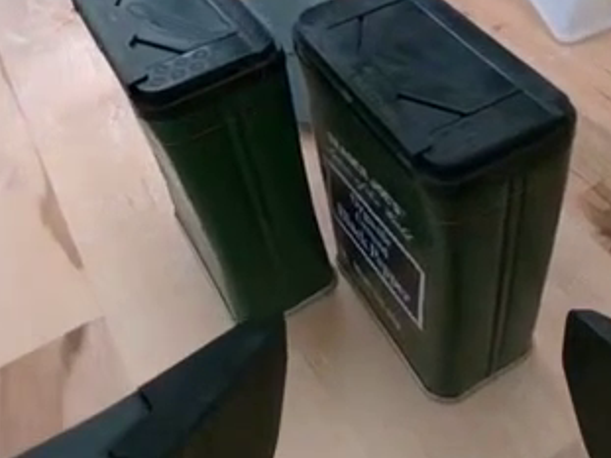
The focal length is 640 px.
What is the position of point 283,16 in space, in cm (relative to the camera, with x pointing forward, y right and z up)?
(26.4, -0.8, 8.7)

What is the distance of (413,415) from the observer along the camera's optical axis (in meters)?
0.156

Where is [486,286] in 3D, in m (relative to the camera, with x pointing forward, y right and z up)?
(0.123, 0.036, -0.011)

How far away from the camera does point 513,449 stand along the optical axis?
14.6 cm

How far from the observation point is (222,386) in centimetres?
7.5

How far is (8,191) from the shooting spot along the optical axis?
23.5 centimetres

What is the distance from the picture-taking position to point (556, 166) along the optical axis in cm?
10.5

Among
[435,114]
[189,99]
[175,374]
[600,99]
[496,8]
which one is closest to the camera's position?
[175,374]

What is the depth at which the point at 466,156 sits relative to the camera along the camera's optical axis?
9.8 centimetres

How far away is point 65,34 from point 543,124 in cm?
25.5

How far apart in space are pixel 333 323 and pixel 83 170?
0.115 metres

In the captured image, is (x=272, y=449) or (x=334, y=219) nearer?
(x=272, y=449)

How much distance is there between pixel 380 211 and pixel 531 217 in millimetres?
30

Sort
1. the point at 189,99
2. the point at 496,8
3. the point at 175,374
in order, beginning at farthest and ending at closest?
the point at 496,8
the point at 189,99
the point at 175,374

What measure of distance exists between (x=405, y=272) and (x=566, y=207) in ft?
0.268

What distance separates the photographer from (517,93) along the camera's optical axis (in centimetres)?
10.4

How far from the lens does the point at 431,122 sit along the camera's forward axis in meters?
0.103

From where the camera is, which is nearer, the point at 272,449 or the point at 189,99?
the point at 272,449

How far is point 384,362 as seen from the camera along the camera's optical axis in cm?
16.6

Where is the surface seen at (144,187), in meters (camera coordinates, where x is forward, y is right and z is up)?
(0.225, -0.054, 0.014)

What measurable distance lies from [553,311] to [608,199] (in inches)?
1.80

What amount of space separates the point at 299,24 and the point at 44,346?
4.78 inches

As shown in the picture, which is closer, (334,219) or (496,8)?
(334,219)
